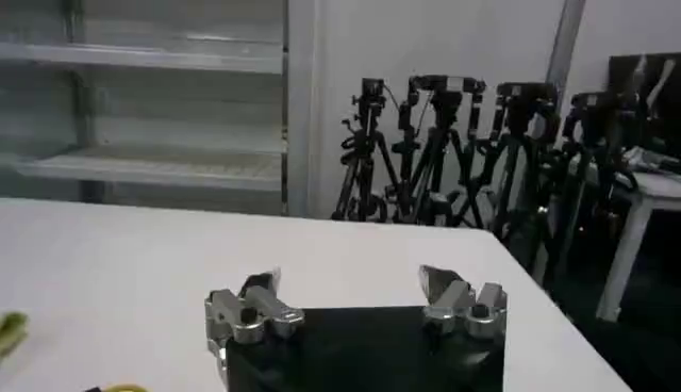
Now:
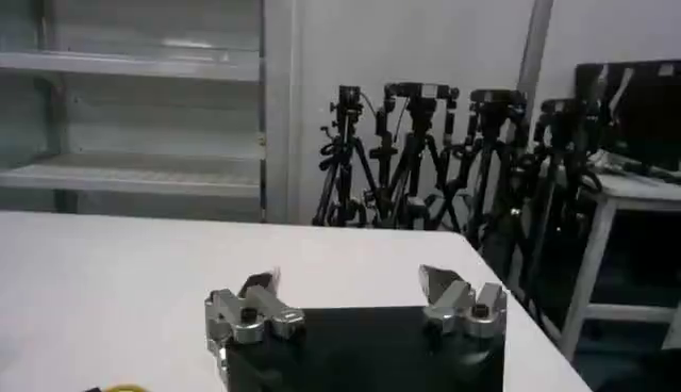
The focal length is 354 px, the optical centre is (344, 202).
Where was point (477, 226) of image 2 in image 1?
[501, 224]
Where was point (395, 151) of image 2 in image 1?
[417, 146]
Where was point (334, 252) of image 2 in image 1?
[359, 248]
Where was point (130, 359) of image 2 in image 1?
[157, 351]
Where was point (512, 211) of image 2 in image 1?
[539, 209]
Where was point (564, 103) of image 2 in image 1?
[597, 97]
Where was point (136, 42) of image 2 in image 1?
[161, 35]
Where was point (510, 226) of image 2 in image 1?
[534, 225]
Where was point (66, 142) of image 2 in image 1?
[93, 134]
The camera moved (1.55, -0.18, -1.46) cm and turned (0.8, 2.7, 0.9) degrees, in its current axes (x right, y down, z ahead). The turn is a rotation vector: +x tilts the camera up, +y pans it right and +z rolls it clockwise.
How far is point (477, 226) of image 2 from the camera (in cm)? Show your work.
In image 1: (501, 224)
Lens distortion: small
Without the rotation = (501, 224) rotated by (-0.8, -2.7, -0.9) degrees = (482, 226)
Disparity in x = 482 - 477 = 5 px, too small to triangulate
Estimated depth ~ 133.3 cm
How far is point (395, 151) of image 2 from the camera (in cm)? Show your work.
In image 1: (417, 146)
Lens distortion: small
Without the rotation = (417, 146) rotated by (-0.8, -2.7, -0.9) degrees = (399, 151)
Disparity in x = 399 - 395 = 4 px, too small to triangulate
Estimated depth ~ 120.7 cm
